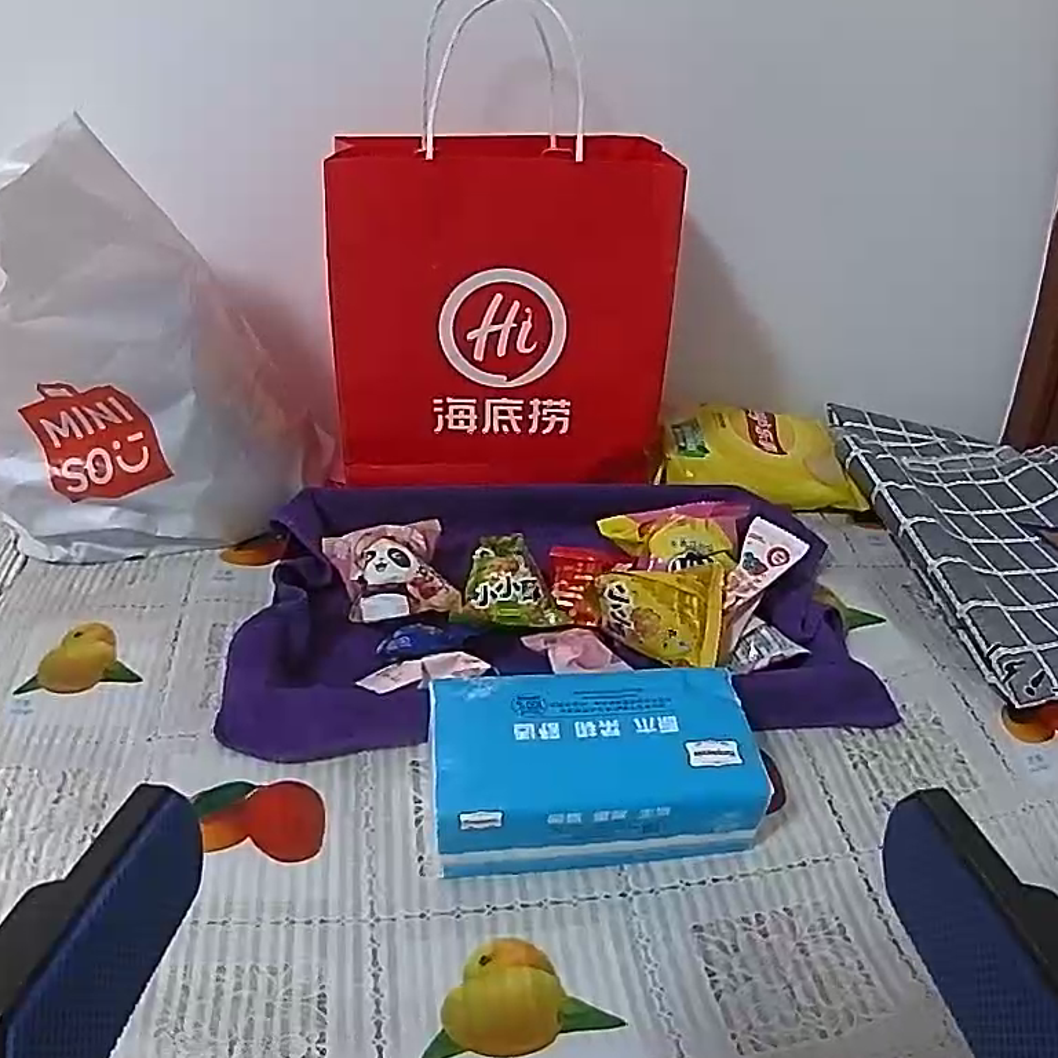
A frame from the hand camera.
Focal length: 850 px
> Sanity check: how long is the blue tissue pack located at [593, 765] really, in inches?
About 6.1 in
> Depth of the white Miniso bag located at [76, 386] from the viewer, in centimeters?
About 47.3 cm
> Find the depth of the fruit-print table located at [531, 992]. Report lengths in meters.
About 0.339 m
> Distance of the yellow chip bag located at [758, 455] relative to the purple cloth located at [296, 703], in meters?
About 0.415 m
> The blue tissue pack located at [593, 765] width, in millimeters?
About 95 mm
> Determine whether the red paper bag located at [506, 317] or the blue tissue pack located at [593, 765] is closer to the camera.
The blue tissue pack
